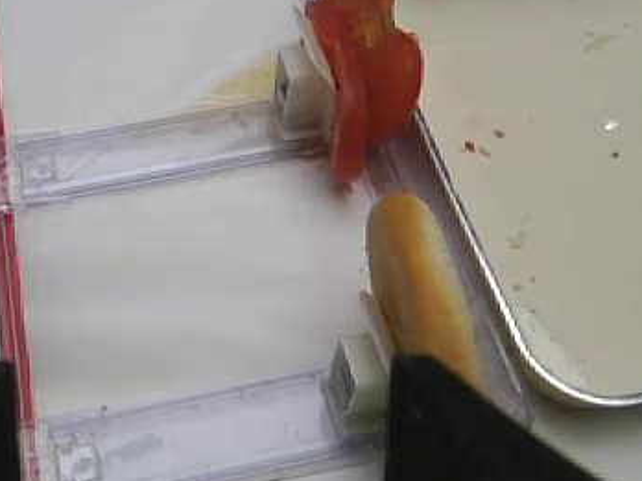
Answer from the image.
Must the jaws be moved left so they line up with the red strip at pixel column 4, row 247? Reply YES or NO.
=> YES
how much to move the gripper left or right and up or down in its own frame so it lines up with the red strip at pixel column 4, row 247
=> left by 8.0 centimetres and down by 8.3 centimetres
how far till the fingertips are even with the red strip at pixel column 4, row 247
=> about 25.1 centimetres
